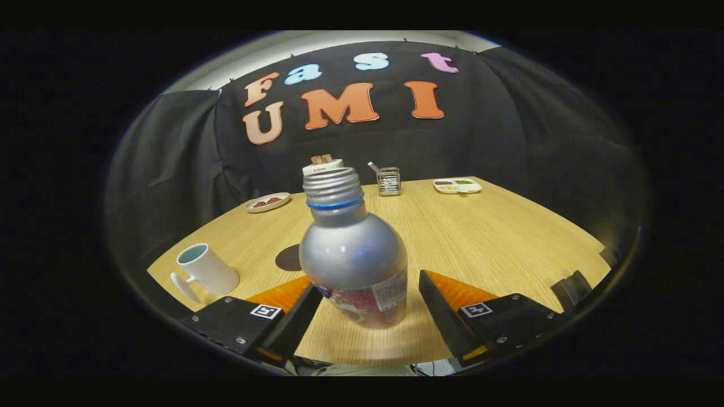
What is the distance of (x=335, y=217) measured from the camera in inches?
3.64

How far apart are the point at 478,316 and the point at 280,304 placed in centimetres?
11.0

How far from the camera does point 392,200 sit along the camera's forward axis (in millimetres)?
595

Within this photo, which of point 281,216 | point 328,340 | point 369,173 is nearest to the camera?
point 328,340

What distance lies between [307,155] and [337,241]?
0.871m

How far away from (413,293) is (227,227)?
63.4 cm

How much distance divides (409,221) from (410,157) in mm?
528

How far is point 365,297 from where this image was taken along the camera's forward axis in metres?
0.098

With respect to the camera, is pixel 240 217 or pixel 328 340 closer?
pixel 328 340

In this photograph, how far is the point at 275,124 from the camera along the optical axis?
0.782m

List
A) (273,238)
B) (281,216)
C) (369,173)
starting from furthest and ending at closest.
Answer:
(369,173), (281,216), (273,238)

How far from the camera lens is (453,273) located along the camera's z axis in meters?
0.220

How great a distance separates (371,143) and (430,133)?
0.980 ft

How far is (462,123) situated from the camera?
75.0 cm

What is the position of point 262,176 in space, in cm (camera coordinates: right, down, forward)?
(-59.6, -19.6, 89.6)

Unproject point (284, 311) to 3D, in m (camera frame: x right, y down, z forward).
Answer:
(-0.047, 0.068, 0.078)

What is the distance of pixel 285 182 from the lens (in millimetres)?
914

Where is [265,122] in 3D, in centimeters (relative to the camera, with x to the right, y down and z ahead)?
(-55.5, -52.8, 77.2)

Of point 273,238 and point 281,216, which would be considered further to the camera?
point 281,216

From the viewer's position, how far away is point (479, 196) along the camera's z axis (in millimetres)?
517

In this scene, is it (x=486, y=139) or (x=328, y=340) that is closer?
(x=328, y=340)

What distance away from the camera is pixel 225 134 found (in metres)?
0.774

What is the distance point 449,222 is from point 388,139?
594 millimetres
